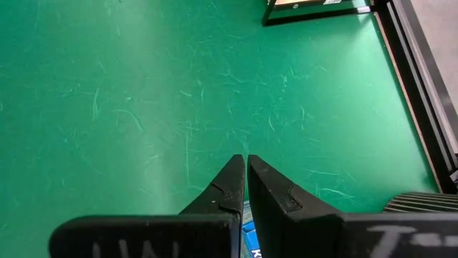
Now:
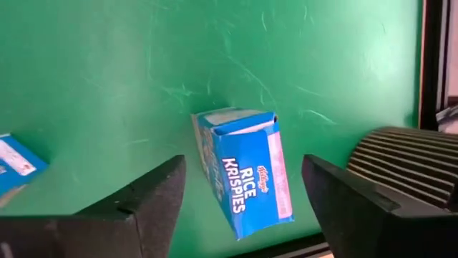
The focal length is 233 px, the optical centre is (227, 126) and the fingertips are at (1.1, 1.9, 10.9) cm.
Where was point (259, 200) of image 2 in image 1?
out of view
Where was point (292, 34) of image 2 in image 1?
[296, 129]
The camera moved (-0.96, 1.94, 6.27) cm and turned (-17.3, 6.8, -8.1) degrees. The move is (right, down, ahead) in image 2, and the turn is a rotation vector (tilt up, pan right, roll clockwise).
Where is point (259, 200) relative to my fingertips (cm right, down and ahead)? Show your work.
In image 1: out of view, so can't triangulate
Estimated depth ≈ 12.8 cm
Right of the camera = (x - centre x) * depth / focal length = (259 - 227) * 12.8 / 233 = 1.8 cm
Down from the camera = (y - centre y) * depth / focal length = (200 - 126) * 12.8 / 233 = 4.1 cm
From the fingertips = (right, down, depth) - fingertips = (1.8, 4.1, 12.8) - (1.1, 1.9, 10.9) = (0.7, 2.2, 1.9) cm
Between the fingers? no
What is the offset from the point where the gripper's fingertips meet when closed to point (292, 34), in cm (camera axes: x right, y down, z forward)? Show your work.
In image 1: (296, 129)
Lens distortion: small
With the camera's turn undone = (296, 129) rotated by (17.3, -6.8, 8.1) degrees = (273, 66)
Shift in y = 66 - 34 = 32 px
Pixels from centre = 66 - 126 = -60 px
Depth = (focal length * move down - pixels from centre * move ahead) / shift = (233 * 1.94 - (-60) * 6.27) / 32 = (452.02 - (-376.2)) / 32 = 828.22 / 32 = 25.9 cm
Right of the camera = (x - centre x) * depth / focal length = (292 - 227) * 25.9 / 233 = 7.2 cm
Down from the camera = (y - centre y) * depth / focal length = (34 - 126) * 25.9 / 233 = -10.2 cm
From the fingertips = (right, down, depth) - fingertips = (7.2, -10.2, 25.9) - (1.1, 1.9, 10.9) = (6.1, -12.1, 15.0) cm
Between the fingers? no
